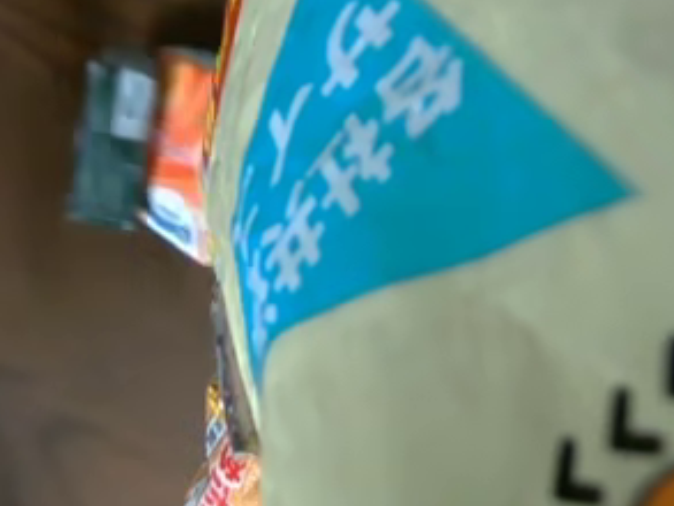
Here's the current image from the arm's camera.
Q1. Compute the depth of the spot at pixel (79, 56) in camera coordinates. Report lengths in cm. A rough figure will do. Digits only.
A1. 39

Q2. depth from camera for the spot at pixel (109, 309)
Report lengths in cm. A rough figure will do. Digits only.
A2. 39

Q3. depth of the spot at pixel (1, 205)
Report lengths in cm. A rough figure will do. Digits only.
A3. 46

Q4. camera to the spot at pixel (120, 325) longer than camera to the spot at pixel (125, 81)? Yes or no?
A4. Yes

